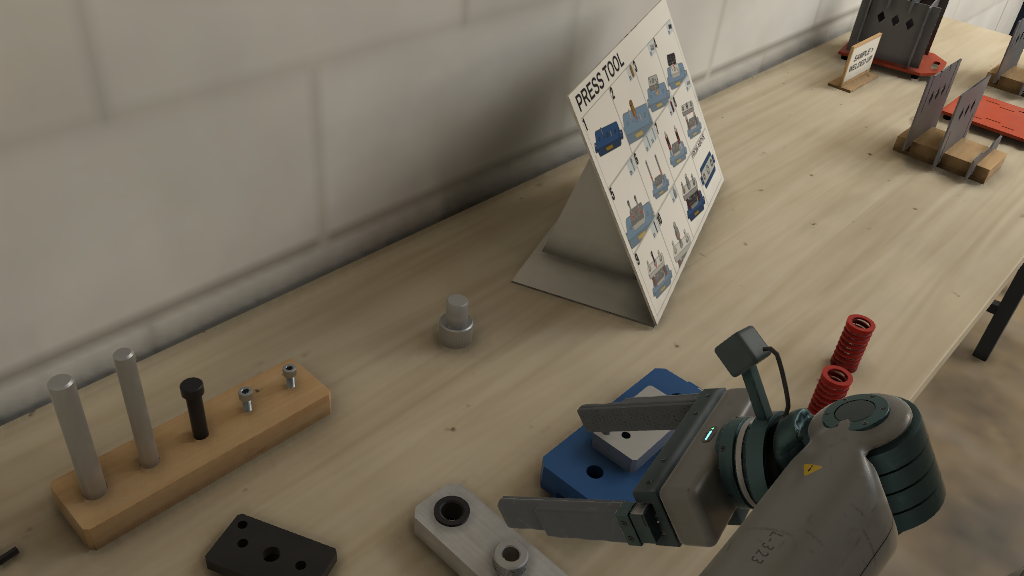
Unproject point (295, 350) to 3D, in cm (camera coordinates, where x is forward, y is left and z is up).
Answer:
(93.0, 24.1, -7.0)

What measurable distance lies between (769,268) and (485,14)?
51.1cm

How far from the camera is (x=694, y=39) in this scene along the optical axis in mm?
1497

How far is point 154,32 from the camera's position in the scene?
2.472 ft

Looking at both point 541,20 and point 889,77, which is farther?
point 889,77

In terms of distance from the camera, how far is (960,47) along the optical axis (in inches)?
78.56

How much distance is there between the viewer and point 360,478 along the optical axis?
793 mm

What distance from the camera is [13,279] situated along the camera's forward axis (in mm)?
762

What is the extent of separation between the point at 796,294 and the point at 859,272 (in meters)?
0.124

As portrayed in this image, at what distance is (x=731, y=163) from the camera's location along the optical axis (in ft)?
4.578

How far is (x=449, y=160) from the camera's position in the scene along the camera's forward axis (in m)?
1.144

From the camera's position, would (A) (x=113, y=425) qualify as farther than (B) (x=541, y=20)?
No

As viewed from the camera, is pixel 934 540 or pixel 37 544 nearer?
pixel 37 544

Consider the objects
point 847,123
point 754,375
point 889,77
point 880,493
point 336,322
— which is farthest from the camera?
point 889,77

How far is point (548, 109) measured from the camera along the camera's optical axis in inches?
49.69

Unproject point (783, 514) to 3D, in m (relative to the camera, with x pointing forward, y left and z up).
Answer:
(0.462, -0.150, -0.125)

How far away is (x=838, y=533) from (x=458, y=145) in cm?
80.6

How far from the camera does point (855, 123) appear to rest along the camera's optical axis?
157.5cm

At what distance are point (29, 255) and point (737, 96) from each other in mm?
1285

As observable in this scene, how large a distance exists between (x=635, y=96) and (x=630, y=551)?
57.7 centimetres

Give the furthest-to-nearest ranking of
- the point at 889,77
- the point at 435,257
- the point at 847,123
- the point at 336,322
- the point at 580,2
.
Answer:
the point at 889,77 → the point at 847,123 → the point at 580,2 → the point at 435,257 → the point at 336,322

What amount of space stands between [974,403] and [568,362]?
5.880 feet

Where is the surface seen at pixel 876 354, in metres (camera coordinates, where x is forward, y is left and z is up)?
(1.014, -0.443, -0.081)
